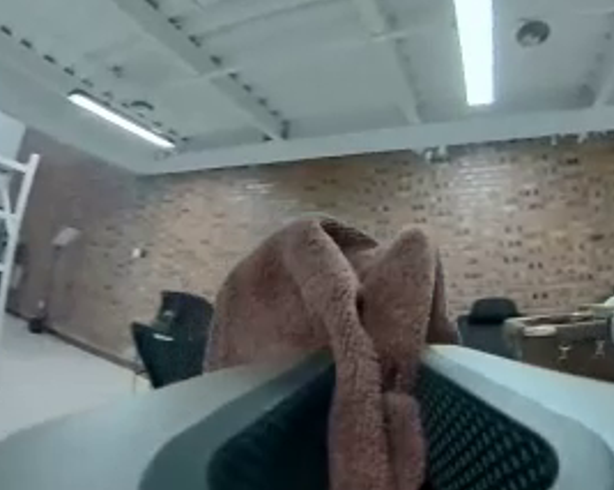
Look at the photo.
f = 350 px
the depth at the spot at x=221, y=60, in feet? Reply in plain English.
About 12.2 ft from the camera.

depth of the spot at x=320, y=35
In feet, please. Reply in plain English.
About 10.1 ft from the camera.

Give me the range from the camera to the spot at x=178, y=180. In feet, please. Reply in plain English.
Its depth is about 20.7 ft.

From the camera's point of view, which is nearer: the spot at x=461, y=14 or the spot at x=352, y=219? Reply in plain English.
The spot at x=461, y=14, it seems.

